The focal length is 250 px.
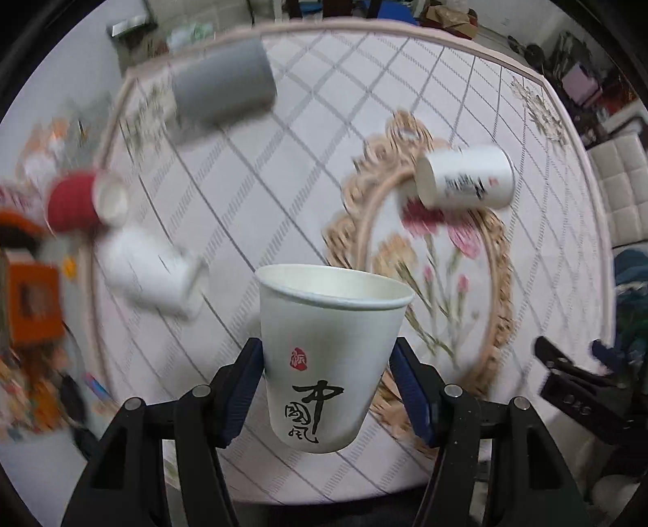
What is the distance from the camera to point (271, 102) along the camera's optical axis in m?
0.253

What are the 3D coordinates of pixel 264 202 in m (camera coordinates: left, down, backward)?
(0.059, -0.061, -0.240)

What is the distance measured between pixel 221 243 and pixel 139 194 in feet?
0.472

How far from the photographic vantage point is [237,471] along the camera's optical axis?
0.681 feet

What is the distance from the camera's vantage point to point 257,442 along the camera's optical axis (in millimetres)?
214

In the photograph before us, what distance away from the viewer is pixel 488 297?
23.3cm

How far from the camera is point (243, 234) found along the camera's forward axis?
236 mm

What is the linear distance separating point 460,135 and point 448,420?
1.042 ft

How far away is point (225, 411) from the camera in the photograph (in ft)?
0.210

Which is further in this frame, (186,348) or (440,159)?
(186,348)

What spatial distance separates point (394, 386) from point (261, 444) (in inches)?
6.20

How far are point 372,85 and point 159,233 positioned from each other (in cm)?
31.3

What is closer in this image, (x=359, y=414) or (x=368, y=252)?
(x=359, y=414)

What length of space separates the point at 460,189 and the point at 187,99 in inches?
11.13

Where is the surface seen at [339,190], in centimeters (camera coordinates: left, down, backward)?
(-1.5, -7.3, -24.2)

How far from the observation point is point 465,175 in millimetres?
187

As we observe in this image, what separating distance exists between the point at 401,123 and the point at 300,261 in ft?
0.657

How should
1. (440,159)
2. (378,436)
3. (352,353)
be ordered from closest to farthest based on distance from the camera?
(352,353) < (440,159) < (378,436)

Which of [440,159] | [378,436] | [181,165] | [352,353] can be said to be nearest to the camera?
[352,353]

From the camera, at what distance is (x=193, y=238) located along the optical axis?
23.5 cm

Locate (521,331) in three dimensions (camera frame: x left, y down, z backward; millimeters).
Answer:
(-245, 80, -229)

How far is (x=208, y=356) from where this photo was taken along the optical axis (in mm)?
223

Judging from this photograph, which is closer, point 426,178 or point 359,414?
point 359,414
